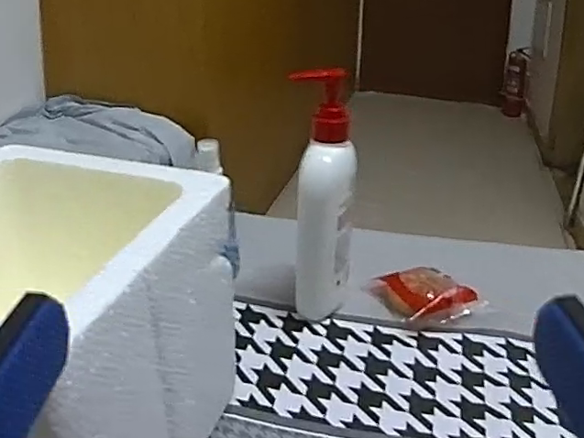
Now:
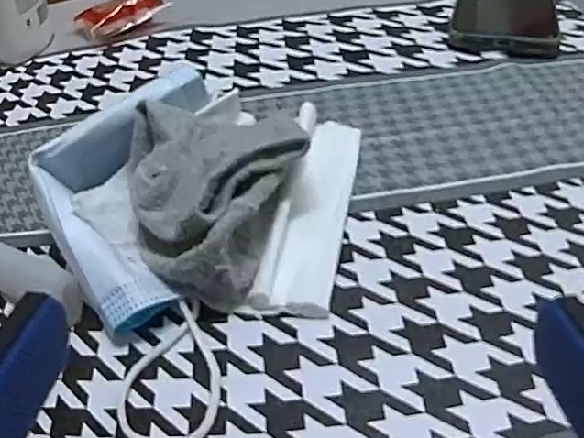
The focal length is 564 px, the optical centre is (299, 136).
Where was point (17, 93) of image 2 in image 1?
[328, 371]
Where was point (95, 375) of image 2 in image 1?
out of view
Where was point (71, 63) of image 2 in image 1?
[382, 347]
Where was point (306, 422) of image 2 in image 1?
out of view
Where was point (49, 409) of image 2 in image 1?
out of view
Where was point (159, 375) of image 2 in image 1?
out of view
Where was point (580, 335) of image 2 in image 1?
on the gripper
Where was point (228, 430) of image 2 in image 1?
out of view
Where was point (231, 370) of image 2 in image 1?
out of view
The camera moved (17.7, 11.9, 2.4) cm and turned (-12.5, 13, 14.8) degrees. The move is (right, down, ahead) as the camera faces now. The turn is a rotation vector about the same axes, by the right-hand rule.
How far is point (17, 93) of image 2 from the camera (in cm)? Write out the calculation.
Match in image 1: (328, 371)
Lens distortion: too large to triangulate
Depth by eye ≈ 38.8 cm
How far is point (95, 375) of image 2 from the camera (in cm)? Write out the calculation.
Match in image 1: out of view, so can't triangulate
Depth by eye ≈ 17.7 cm
